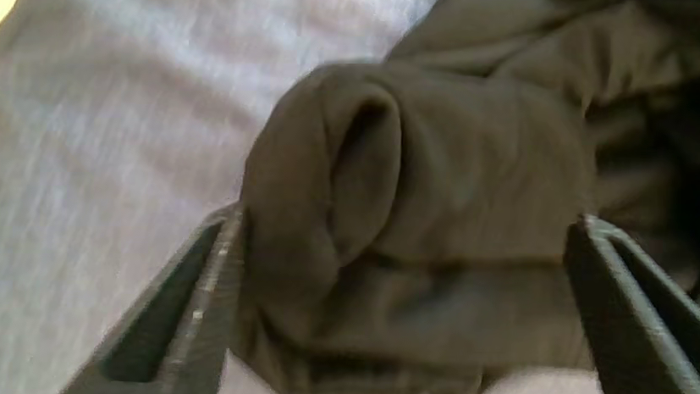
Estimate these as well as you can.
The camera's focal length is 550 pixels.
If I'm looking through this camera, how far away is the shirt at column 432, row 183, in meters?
Roughly 0.129 meters
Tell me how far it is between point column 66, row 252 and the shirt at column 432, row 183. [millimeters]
Roughly 112 millimeters
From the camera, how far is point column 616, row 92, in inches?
Roughly 6.8 inches
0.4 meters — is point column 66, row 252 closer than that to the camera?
Yep
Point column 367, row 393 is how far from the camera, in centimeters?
Roughly 15.7 centimeters
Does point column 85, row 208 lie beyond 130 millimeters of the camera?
Yep
